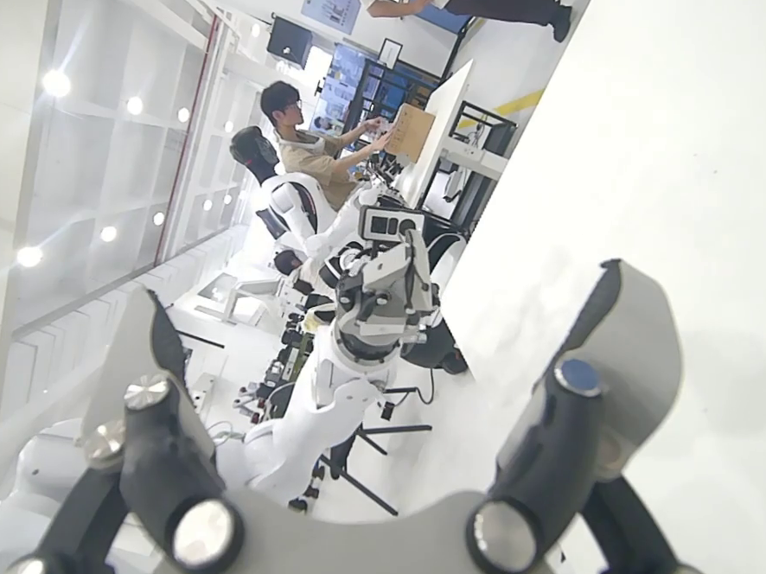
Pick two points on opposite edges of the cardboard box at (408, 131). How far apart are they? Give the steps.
Real span ≈ 21.2 cm
Edges: (399, 155), (418, 109)
Span in the image = √((418 − 399)² + (155 − 109)²) = 50 px
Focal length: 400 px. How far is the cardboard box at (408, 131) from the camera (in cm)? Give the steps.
Distance = focal length × real span ÷ span in the image = 400 × 21.2 ÷ 50 = 169.6 cm
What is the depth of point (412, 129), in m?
1.773
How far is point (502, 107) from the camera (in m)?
2.632
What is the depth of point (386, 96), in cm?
346.2
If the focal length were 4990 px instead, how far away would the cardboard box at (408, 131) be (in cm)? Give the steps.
Distance = focal length × real span ÷ span in the image = 4990 × 21.2 ÷ 50 = 2115.8 cm
